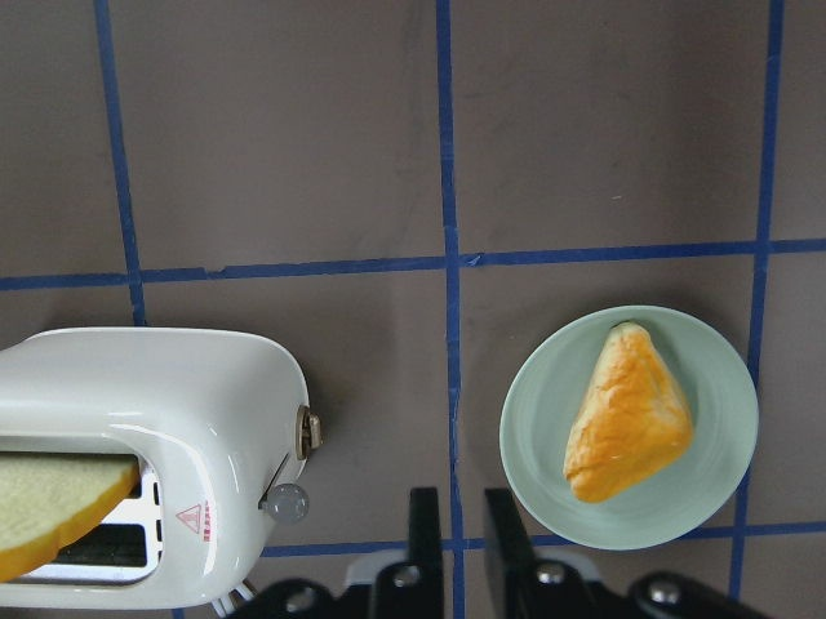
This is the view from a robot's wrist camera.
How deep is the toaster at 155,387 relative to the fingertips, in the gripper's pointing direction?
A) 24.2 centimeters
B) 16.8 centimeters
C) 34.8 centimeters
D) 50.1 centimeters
B)
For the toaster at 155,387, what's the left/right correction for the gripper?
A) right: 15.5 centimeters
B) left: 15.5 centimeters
B)
